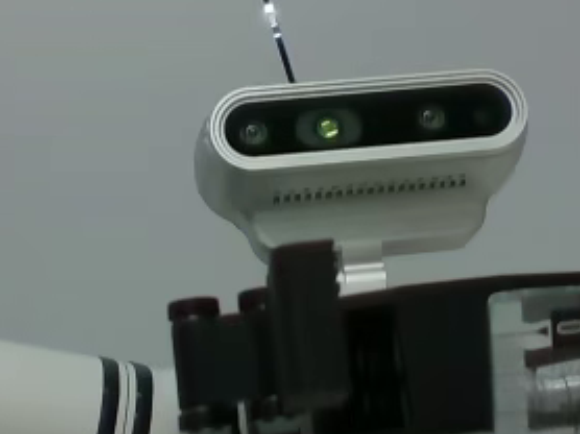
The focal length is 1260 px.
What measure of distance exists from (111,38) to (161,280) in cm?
15.4

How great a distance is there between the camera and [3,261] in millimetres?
781

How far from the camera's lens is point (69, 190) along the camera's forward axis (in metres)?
0.78

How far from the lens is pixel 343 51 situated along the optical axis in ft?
2.58

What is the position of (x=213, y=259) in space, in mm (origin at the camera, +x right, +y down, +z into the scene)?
(-47, 27, 783)

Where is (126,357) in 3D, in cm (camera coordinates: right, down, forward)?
(-10.1, 8.7, 78.2)

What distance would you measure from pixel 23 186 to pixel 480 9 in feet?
1.00

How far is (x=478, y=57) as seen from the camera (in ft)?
2.58

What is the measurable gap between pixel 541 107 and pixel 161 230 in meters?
0.25

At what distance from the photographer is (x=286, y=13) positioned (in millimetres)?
789

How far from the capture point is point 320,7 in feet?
2.59

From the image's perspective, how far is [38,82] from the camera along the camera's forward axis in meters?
0.78

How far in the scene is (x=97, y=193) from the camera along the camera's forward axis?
78.3 cm

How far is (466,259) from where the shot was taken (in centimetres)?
78.8

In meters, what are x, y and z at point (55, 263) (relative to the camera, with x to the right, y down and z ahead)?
(-0.145, 0.029, 0.782)
